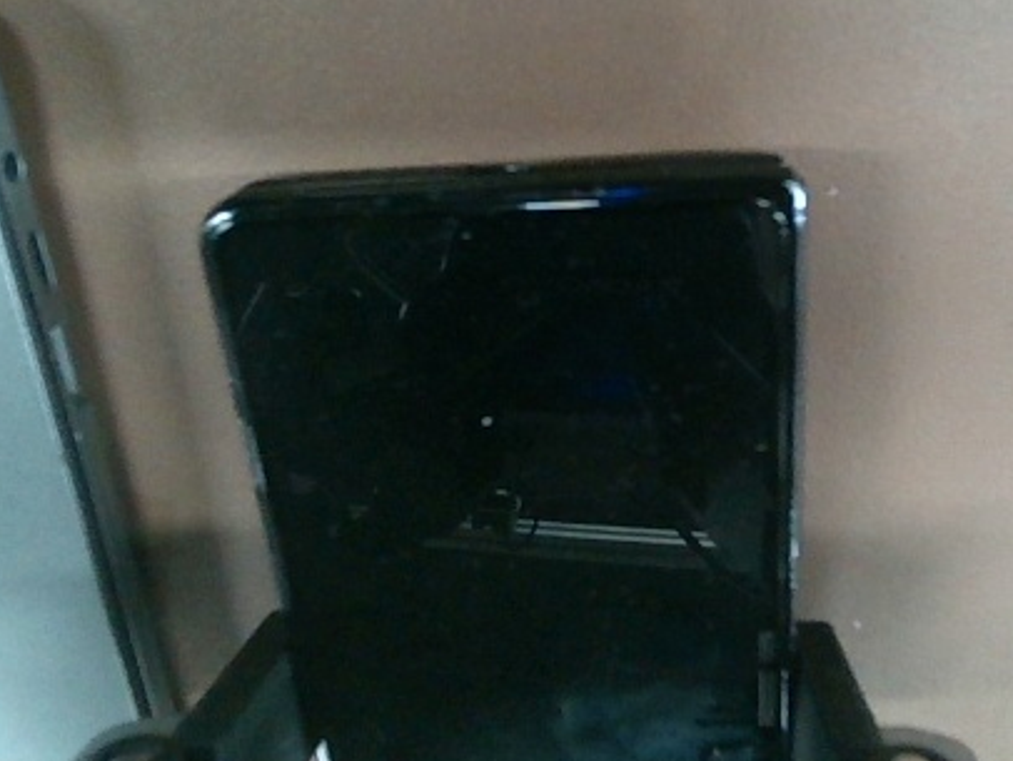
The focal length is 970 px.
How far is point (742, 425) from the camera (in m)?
0.118
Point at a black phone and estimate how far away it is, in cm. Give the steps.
Position in the image: (512, 375)
Edge pixels: (272, 536), (795, 515)
Size in pixels = sqrt((795 - 272)^2 + (536 - 515)^2) = 523 px
Physical size: about 6.9 cm
Depth = focal length * physical size / size in pixels = 970 * 6.9 / 523 = 12.8 cm
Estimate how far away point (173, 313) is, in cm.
12.4
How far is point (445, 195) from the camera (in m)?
0.110
